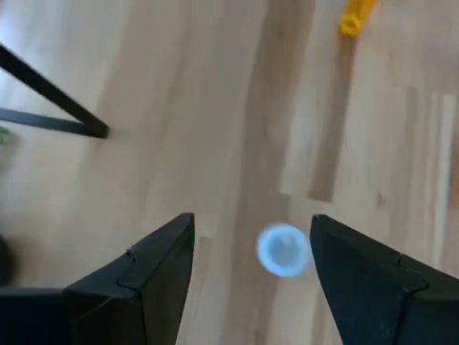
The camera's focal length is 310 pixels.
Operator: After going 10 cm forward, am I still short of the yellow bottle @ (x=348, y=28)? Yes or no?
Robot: yes
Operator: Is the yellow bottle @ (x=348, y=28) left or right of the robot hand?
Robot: right
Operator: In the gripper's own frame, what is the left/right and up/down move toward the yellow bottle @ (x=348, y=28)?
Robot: right: 9.4 cm, up: 8.5 cm
